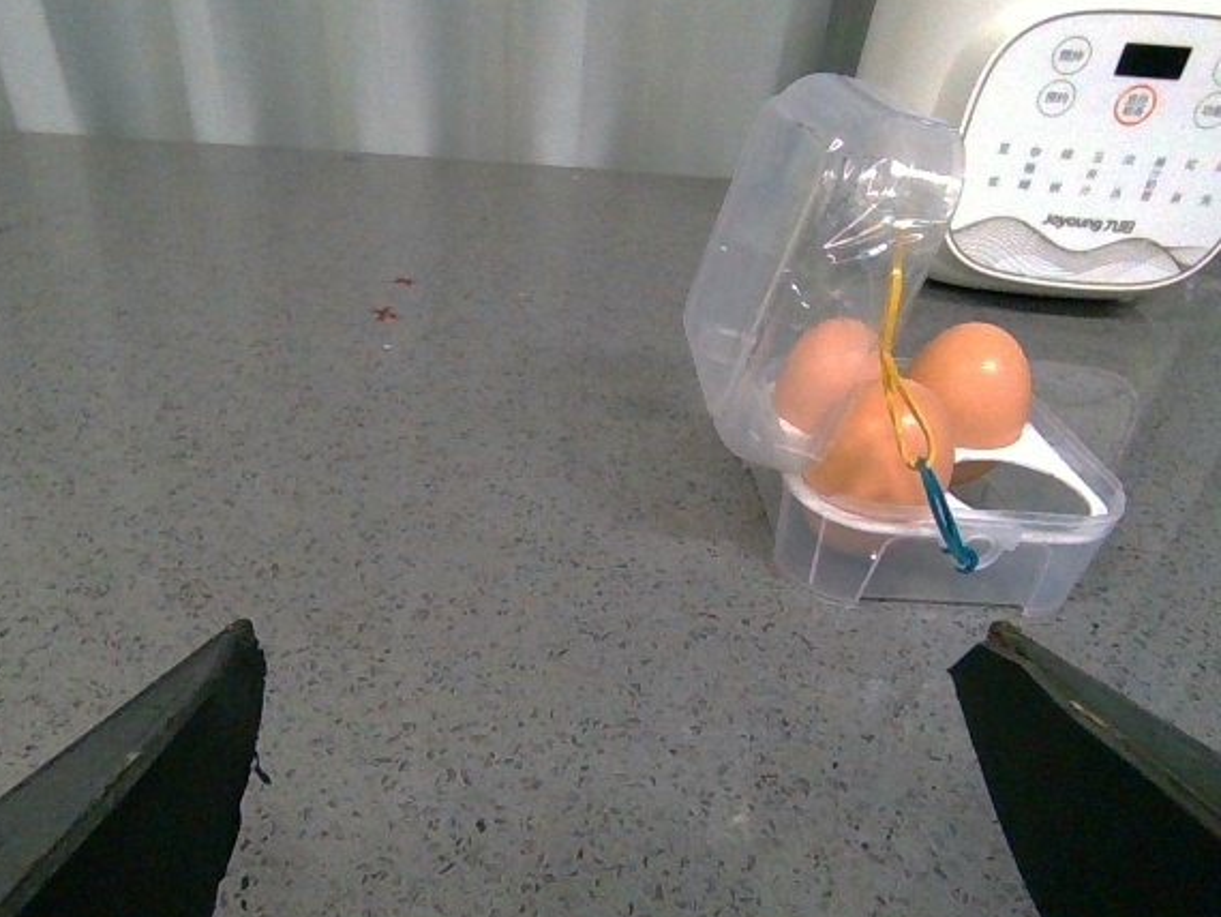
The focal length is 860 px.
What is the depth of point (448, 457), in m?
0.323
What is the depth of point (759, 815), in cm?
19.8
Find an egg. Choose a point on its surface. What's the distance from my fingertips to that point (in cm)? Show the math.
Where the fingertips would meet: at (609, 653), depth ~ 10.2 cm
Egg: at (971, 365), depth ~ 28.4 cm
Ahead = object depth - fingertip depth = 28.4 - 10.2 = 18.2 cm
Right of the fingertips ~ 13.7 cm
Down from the fingertips ~ -5.8 cm
Distance = sqrt(ahead**2 + right**2 + down**2) = sqrt(18.2**2 + 13.7**2 + (-5.8)**2) = 23.5 cm
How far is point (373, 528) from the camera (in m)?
0.284
